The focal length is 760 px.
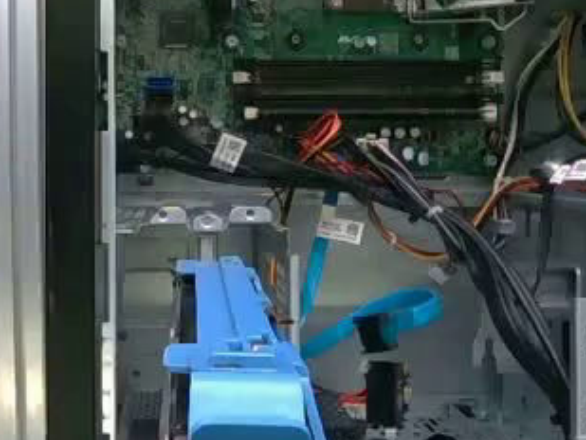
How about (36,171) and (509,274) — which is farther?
(36,171)

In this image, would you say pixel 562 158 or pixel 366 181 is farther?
pixel 562 158

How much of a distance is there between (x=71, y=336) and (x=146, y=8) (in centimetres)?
22.4

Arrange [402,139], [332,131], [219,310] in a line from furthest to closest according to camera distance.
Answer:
1. [402,139]
2. [332,131]
3. [219,310]

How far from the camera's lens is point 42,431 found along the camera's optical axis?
46.6 cm

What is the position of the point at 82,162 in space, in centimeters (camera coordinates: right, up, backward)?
(-8.2, 2.2, -28.6)

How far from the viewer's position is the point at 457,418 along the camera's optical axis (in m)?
0.487

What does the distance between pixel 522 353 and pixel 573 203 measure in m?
0.078

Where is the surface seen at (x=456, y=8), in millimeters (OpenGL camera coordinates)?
(96, 126, -452)

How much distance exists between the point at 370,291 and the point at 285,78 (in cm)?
14.5

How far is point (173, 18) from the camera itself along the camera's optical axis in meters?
0.438

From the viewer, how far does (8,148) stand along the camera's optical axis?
1.463 feet

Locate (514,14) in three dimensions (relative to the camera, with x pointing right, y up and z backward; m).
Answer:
(0.128, 0.121, -0.450)

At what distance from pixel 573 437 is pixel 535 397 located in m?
0.115

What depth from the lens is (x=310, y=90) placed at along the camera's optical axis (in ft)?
1.460

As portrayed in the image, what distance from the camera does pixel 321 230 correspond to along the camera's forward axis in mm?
424

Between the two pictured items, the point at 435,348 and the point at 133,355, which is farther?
the point at 435,348

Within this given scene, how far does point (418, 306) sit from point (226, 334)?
0.570ft

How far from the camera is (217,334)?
158mm

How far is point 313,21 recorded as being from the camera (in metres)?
0.453

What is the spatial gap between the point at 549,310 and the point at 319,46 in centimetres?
20.7

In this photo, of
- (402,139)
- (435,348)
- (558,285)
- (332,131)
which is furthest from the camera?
(435,348)

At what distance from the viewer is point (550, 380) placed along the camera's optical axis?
14.69 inches
